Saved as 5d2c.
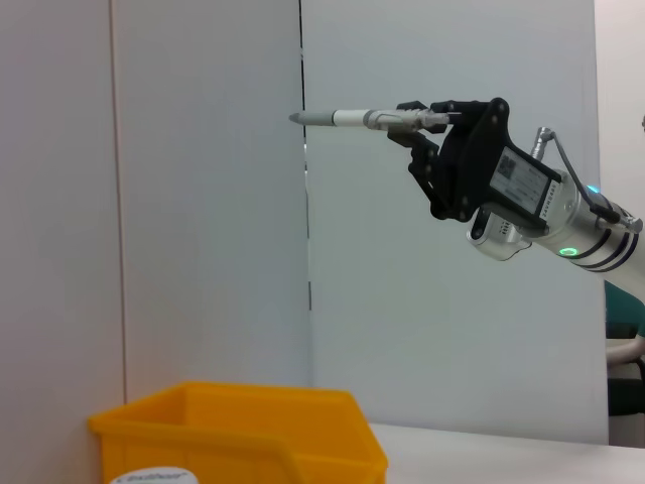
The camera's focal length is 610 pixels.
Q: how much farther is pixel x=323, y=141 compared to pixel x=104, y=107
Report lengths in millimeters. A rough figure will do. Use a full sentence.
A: Compared with pixel x=104, y=107, pixel x=323, y=141 is farther from the lens by 365 mm.
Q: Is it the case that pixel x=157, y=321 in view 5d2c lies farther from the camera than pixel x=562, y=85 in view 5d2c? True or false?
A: False
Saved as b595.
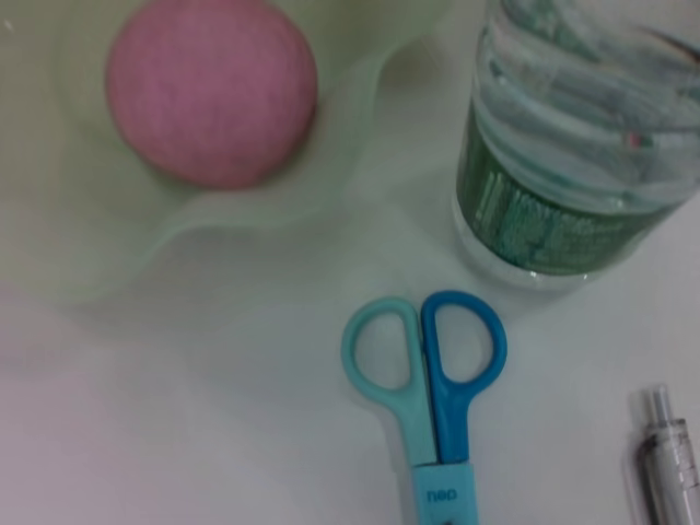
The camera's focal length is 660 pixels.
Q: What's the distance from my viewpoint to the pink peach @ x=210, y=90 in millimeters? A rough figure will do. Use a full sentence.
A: The pink peach @ x=210, y=90 appears at a camera distance of 196 mm.
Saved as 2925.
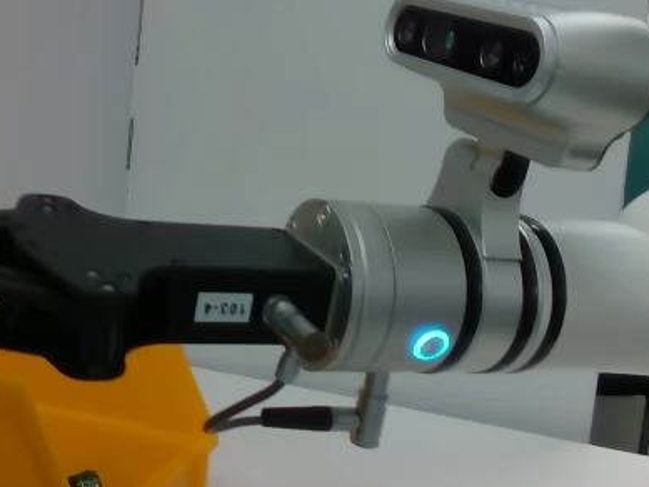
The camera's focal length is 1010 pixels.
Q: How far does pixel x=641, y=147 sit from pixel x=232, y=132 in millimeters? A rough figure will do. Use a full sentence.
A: Measured in 3D, the distance from pixel x=232, y=132 to pixel x=641, y=147 is 1170 mm.
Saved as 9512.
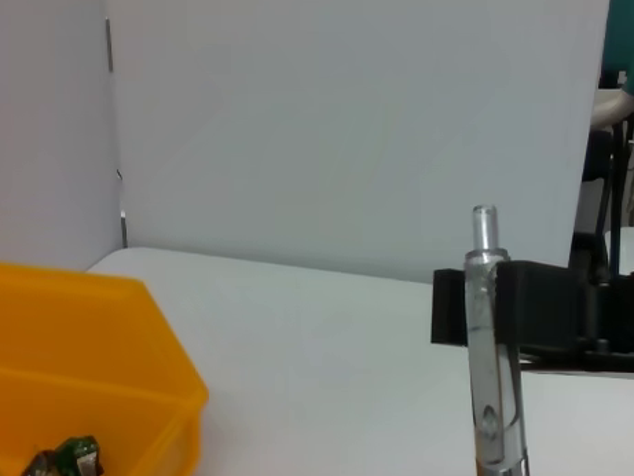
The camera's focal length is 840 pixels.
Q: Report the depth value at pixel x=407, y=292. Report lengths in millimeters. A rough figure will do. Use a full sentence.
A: The camera sees pixel x=407, y=292 at a depth of 703 mm.
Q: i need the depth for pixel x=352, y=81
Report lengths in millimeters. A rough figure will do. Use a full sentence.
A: The distance between the camera and pixel x=352, y=81 comes out to 686 mm.
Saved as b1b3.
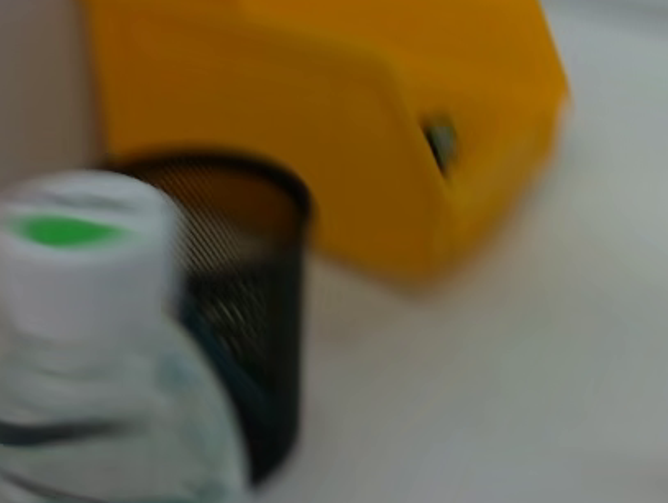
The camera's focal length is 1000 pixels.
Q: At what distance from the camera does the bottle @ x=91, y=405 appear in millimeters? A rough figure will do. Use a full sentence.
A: Along the camera's viewing axis, the bottle @ x=91, y=405 is 188 mm out.
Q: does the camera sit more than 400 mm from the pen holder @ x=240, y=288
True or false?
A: False
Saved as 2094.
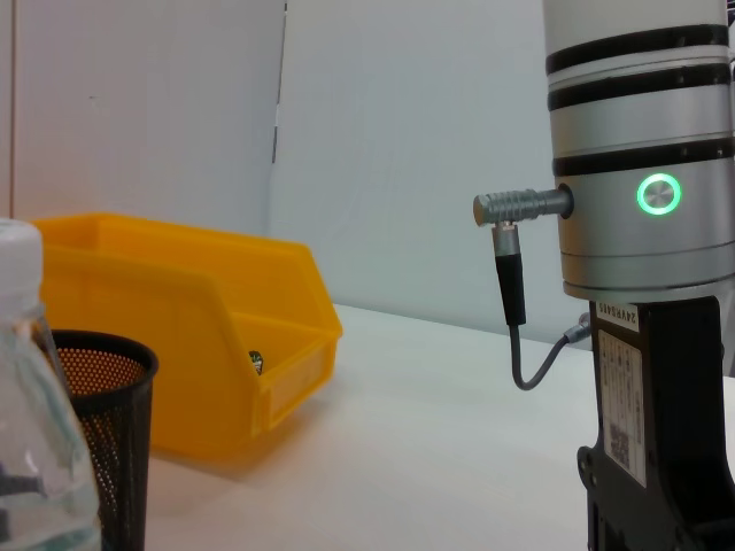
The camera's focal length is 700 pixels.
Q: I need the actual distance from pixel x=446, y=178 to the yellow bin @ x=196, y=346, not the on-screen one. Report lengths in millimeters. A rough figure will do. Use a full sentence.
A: The yellow bin @ x=196, y=346 lies at a distance from pixel x=446, y=178 of about 467 mm.
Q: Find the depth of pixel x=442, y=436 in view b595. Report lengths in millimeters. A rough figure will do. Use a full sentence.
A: Seen from the camera, pixel x=442, y=436 in view b595 lies at a depth of 208 mm.
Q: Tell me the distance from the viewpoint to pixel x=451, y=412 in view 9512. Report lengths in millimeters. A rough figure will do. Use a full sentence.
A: The image puts pixel x=451, y=412 in view 9512 at a depth of 536 mm.
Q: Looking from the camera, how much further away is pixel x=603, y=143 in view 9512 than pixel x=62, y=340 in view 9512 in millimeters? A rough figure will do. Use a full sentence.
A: Subtracting the depth of pixel x=62, y=340 in view 9512 from that of pixel x=603, y=143 in view 9512 gives 1919 mm.
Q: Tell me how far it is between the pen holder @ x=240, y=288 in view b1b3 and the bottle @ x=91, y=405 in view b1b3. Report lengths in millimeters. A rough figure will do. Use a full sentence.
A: Between the pen holder @ x=240, y=288 in view b1b3 and the bottle @ x=91, y=405 in view b1b3, the distance is 117 mm.
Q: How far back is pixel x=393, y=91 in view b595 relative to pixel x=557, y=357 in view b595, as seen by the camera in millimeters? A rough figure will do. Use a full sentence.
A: Behind pixel x=557, y=357 in view b595, at a greater camera distance, sits pixel x=393, y=91 in view b595, by 34 mm.
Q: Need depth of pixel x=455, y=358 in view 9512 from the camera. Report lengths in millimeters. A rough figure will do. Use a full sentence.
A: The range from the camera to pixel x=455, y=358 in view 9512 is 601 mm.
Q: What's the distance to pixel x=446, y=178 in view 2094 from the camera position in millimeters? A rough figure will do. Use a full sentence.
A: From the lens, pixel x=446, y=178 in view 2094 is about 802 mm away.
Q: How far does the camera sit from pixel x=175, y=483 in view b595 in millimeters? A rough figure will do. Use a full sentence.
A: Pixel x=175, y=483 in view b595 has a depth from the camera of 219 mm.
